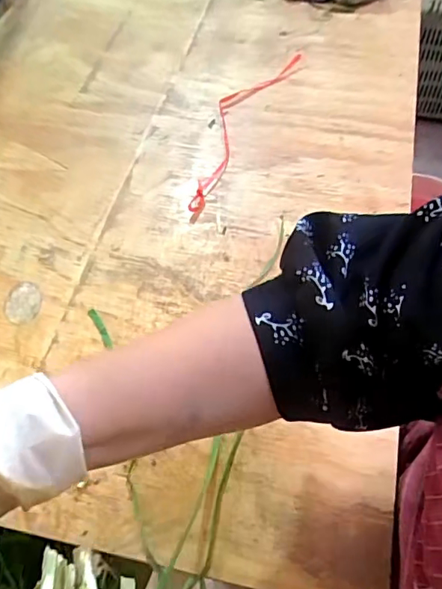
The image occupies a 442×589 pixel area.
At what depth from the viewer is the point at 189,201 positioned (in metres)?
0.564

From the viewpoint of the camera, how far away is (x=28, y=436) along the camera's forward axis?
222mm

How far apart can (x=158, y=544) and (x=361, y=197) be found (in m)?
0.397

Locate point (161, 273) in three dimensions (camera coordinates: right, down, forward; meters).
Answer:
(-0.059, -0.020, 0.516)

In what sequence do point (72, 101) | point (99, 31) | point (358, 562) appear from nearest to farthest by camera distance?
1. point (358, 562)
2. point (72, 101)
3. point (99, 31)

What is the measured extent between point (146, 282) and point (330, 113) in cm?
33.1

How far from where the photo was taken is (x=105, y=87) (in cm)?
69.0

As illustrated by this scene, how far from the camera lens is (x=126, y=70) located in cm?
71.5

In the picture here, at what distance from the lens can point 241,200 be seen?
1.860ft

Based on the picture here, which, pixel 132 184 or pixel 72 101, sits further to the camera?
pixel 72 101

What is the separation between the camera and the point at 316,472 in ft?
1.317

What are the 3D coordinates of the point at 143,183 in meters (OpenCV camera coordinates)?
(-0.085, -0.123, 0.584)

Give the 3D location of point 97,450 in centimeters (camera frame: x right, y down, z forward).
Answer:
(-6.0, 7.6, 25.4)

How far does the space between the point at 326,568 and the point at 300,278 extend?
219 millimetres

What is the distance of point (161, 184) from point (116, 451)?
38.3cm

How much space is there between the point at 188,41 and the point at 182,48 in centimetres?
1.8

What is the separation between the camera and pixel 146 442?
0.879 ft

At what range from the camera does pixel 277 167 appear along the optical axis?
1.964 feet

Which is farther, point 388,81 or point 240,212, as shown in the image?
point 388,81

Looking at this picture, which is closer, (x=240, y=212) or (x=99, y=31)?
(x=240, y=212)

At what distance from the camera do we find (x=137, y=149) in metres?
0.624

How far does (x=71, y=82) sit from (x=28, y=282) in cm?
32.2

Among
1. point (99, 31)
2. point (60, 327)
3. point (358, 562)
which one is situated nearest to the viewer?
point (358, 562)
